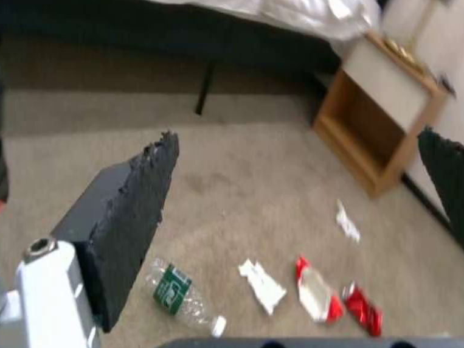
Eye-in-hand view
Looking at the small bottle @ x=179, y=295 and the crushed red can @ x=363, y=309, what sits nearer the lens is the small bottle.
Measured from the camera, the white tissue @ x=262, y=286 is 72.0 centimeters away.
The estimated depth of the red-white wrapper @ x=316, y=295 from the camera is 75.6 centimeters.
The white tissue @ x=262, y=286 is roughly 5.8 centimeters across.
